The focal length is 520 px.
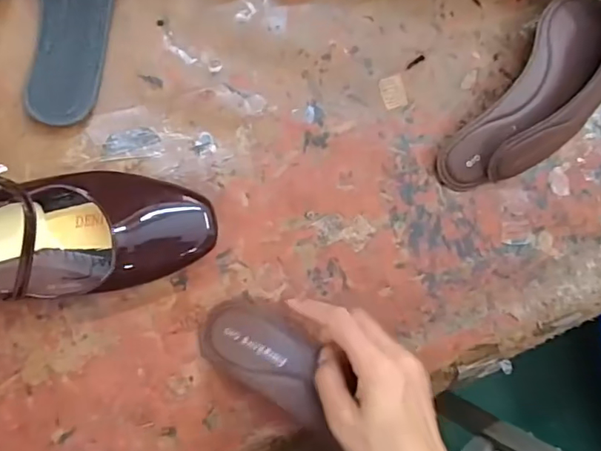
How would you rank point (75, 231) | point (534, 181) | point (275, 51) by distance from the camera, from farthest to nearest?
point (534, 181)
point (275, 51)
point (75, 231)

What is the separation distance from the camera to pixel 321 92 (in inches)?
17.45

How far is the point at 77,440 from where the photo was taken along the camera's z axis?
37.4 centimetres

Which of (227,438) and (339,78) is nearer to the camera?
(227,438)

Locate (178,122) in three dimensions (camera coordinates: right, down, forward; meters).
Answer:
(-0.099, -0.083, 0.413)

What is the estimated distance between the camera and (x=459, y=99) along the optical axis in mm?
473

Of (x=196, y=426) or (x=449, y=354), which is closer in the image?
(x=196, y=426)

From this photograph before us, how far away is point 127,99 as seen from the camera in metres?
0.404

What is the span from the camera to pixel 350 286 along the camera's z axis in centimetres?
43.5

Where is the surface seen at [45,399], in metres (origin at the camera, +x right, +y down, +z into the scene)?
(-0.188, 0.128, 0.370)

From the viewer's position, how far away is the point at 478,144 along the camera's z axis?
45.0 centimetres

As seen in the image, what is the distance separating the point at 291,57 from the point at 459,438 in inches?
32.64

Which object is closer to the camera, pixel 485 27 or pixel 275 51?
pixel 275 51

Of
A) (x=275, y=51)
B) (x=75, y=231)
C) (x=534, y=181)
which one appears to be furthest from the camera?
(x=534, y=181)

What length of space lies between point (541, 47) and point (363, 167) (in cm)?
18.1

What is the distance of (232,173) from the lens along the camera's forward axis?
0.419 meters

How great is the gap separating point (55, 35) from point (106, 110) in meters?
0.070

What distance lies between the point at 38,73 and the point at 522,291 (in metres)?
0.436

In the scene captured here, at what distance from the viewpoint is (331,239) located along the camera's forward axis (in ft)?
1.425

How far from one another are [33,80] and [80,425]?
261mm

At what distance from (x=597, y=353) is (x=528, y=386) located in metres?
0.175

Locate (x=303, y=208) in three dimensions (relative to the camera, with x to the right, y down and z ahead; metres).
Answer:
(0.002, -0.015, 0.432)

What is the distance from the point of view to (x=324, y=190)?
43.6 centimetres
